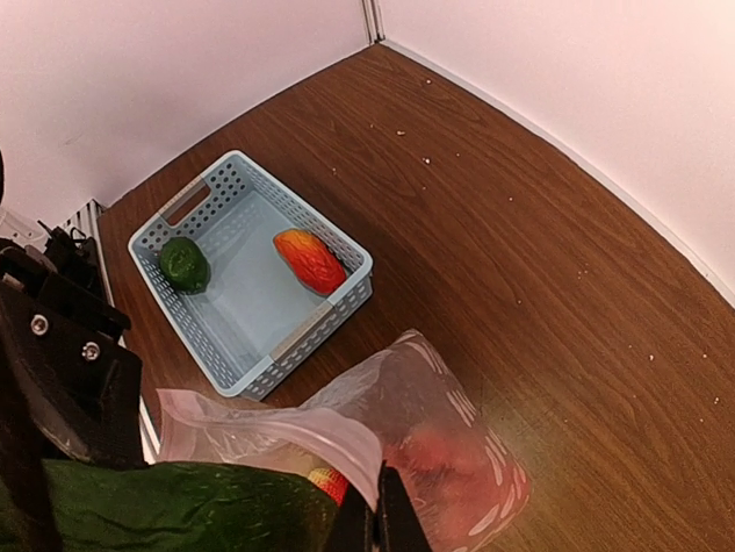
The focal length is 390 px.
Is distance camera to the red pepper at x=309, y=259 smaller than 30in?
Yep.

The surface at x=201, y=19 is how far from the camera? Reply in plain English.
Depth: 22.0in.

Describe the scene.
A light blue plastic basket holding a green item and a red-orange item sits on a brown wood-grain surface with pale walls around it. Next to it is a clear plastic bag with reddish items inside. A large dark green object is close to the camera at the bottom left, near black gripper parts.

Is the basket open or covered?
The basket is open at the top.

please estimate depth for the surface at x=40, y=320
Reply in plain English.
Depth: 3.6in.

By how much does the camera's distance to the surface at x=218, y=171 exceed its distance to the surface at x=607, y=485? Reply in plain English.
Something like 7.8in.

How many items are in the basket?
There are two items in the basket.

